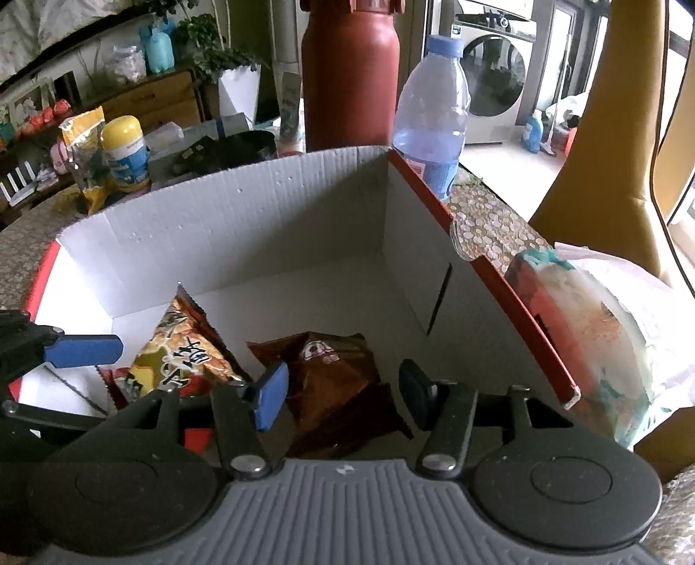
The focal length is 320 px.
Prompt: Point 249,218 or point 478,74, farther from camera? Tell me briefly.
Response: Measured from the camera, the farther of point 249,218 and point 478,74 is point 478,74.

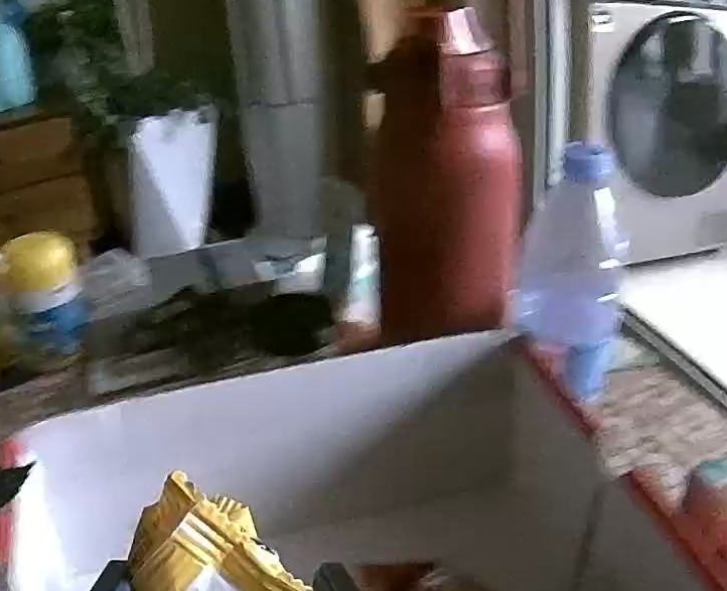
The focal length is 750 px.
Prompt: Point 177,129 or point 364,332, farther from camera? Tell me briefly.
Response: Measured from the camera, the farther of point 177,129 and point 364,332 is point 177,129.

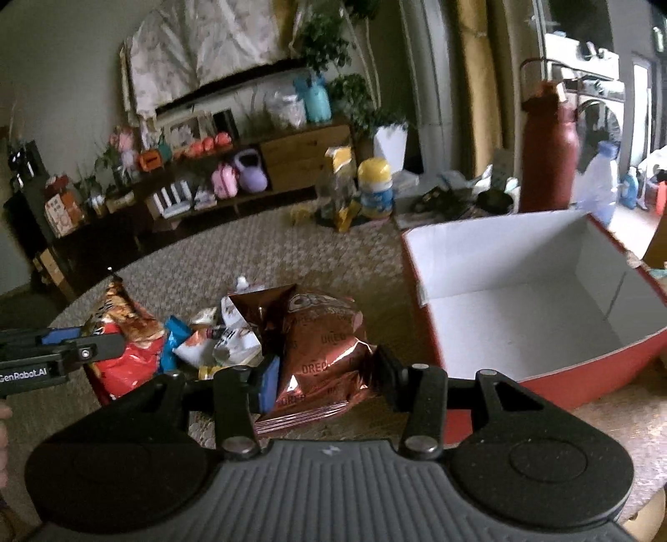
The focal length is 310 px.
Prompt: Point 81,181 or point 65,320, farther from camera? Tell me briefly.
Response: Measured from the camera, the farther of point 81,181 and point 65,320 is point 81,181.

